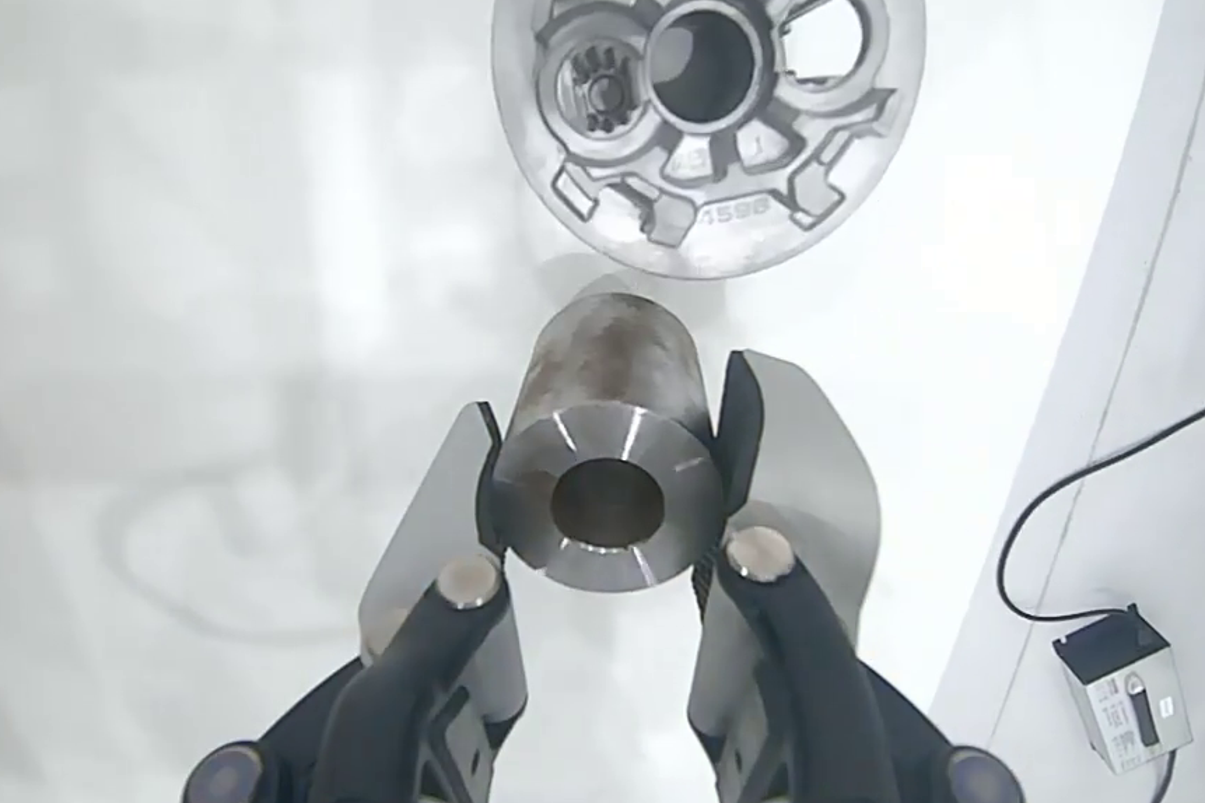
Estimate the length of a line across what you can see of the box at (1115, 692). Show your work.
True size ≈ 14.0 cm
Opposite edges: (1077, 707), (1174, 670)
Size in pixels = √((1174 - 1077)² + (707 - 670)²) = 104 px
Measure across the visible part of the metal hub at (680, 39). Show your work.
True size ≈ 5.9 cm
Opposite edges: (493, 39), (922, 39)
Size in pixels = 922 - 493 = 429 px
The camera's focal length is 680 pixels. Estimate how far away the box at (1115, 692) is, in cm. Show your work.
Depth = focal length · true size / size in pixels = 680 · 14.0 / 104 = 91.5 cm
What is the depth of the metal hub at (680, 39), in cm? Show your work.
Depth = focal length · true size / size in pixels = 680 · 5.9 / 429 = 9.4 cm
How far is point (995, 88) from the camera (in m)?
0.147
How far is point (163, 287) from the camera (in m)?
0.157
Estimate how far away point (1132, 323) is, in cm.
74.1
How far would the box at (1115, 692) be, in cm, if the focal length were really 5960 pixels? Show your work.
Depth = focal length · true size / size in pixels = 5960 · 14.0 / 104 = 802.3 cm
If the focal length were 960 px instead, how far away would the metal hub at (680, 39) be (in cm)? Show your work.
Depth = focal length · true size / size in pixels = 960 · 5.9 / 429 = 13.2 cm
